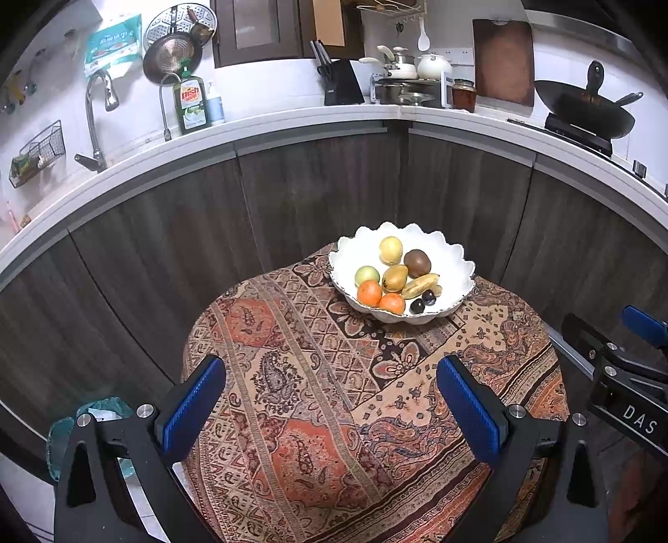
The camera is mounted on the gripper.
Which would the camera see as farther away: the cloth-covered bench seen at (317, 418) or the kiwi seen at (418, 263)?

The kiwi is the more distant one.

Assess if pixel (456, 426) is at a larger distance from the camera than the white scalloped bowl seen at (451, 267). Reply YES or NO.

NO.

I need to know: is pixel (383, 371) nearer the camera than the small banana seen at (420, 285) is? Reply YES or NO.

YES.

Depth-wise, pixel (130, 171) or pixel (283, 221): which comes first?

The nearer one is pixel (130, 171).

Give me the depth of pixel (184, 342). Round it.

Depth: 60 centimeters.

